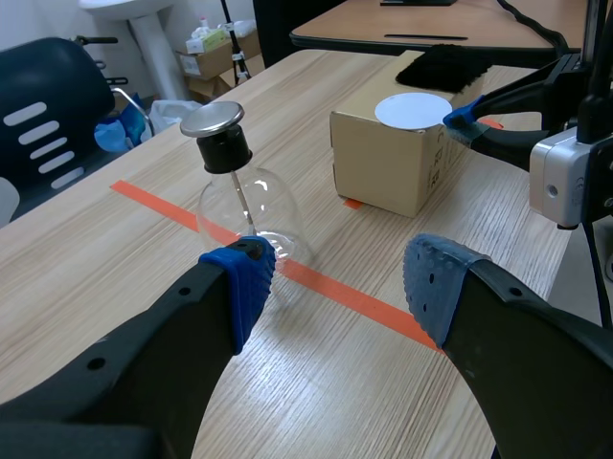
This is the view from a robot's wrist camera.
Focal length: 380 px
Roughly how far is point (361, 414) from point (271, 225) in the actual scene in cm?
About 16.4 centimetres
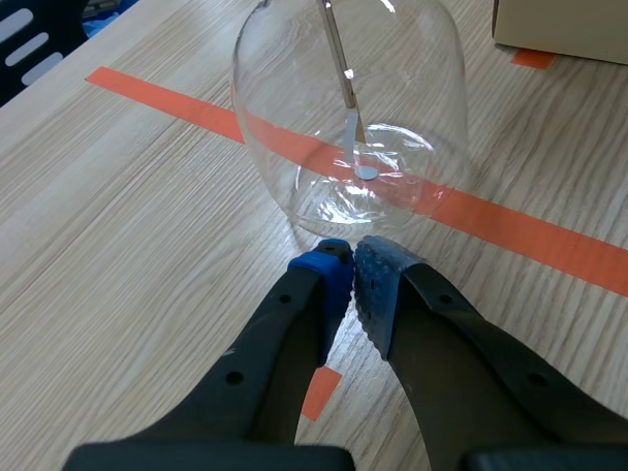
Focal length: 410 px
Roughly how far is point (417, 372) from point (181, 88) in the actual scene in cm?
About 27.6 centimetres
